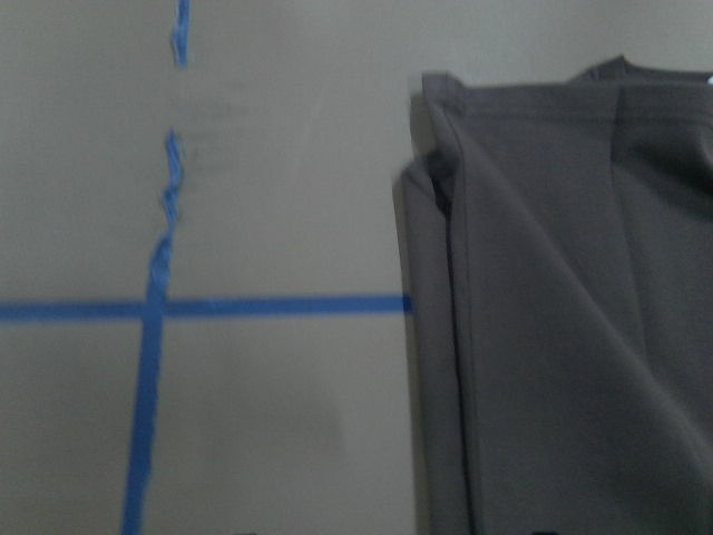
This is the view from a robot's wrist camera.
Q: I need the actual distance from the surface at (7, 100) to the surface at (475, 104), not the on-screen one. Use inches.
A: Approximately 10 inches.
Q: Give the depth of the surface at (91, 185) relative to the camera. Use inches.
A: Approximately 10 inches.
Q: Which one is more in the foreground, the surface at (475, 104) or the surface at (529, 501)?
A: The surface at (529, 501).
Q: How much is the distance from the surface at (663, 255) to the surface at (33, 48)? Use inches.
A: Approximately 14 inches.
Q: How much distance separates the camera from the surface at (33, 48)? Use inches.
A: Approximately 11 inches.
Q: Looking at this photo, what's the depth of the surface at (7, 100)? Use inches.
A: Approximately 11 inches.
